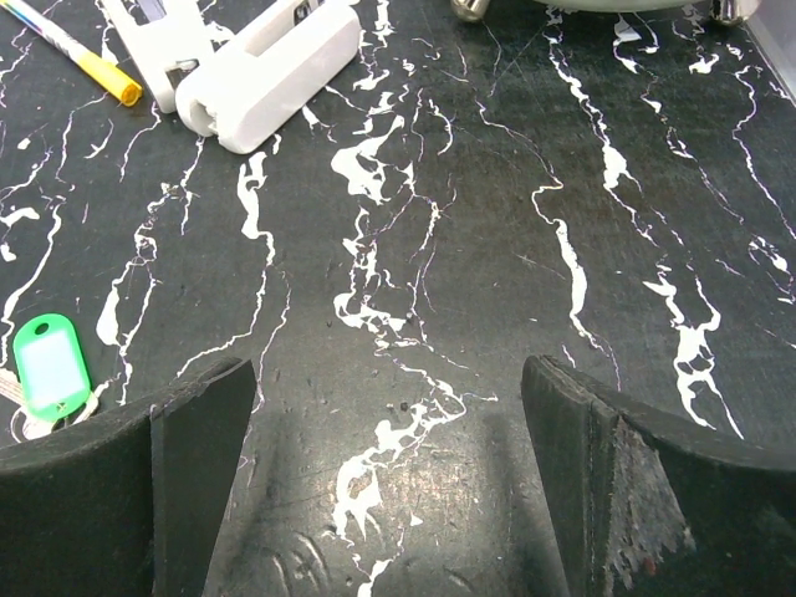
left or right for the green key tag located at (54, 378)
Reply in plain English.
Measured against the claw, the green key tag located at (54, 378) lies left.
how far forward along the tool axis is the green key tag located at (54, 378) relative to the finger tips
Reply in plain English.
The axial distance from the jaws to the green key tag located at (54, 378) is 16 millimeters.
